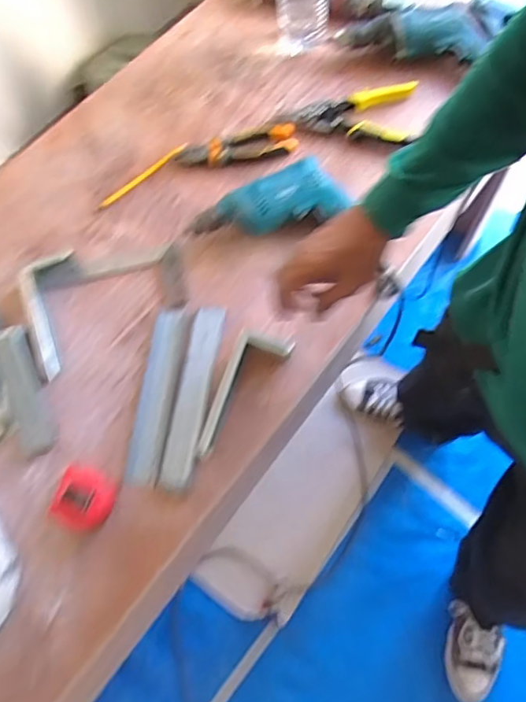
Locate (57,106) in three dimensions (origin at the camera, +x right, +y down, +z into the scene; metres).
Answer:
(-0.611, -0.727, 1.604)

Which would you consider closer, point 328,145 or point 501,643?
point 328,145

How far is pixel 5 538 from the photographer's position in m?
0.68

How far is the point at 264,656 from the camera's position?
1262 mm

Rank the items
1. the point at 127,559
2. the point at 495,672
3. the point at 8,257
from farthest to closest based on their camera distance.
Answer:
the point at 495,672, the point at 8,257, the point at 127,559

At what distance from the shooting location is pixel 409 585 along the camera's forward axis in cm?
128.1

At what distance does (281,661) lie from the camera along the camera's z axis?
1258mm

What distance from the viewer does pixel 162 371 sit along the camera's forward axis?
2.469 feet

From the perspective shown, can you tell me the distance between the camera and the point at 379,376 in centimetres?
138.9

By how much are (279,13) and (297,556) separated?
3.601ft

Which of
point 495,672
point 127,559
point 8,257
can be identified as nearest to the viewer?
point 127,559

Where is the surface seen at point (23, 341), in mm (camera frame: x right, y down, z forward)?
(-304, -15, 726)

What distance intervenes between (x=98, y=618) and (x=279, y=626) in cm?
71.0

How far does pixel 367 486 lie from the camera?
53.23 inches

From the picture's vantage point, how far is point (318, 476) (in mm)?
1345

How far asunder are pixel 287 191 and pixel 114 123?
331mm

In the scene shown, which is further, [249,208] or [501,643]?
[501,643]

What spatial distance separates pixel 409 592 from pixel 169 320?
881mm

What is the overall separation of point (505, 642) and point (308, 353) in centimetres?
87.8

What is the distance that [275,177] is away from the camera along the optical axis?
75.4cm

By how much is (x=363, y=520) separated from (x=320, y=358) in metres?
0.71

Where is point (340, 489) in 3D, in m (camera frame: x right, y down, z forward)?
(0.183, 0.317, 1.350)

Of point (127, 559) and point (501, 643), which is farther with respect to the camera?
point (501, 643)
